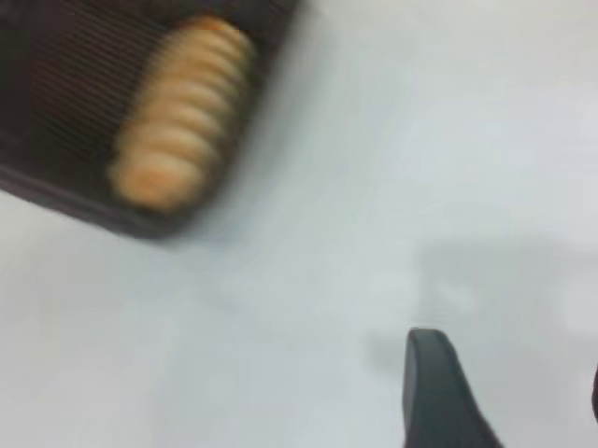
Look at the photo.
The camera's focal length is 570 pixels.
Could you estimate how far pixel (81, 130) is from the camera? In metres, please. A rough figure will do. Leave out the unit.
0.42

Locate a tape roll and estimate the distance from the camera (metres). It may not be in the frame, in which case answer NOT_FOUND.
NOT_FOUND

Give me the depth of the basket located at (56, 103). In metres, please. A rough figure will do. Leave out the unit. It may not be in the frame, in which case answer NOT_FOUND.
0.42

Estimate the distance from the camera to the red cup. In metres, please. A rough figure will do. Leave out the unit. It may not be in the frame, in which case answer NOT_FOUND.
NOT_FOUND

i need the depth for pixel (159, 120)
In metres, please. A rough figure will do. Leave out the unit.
0.34

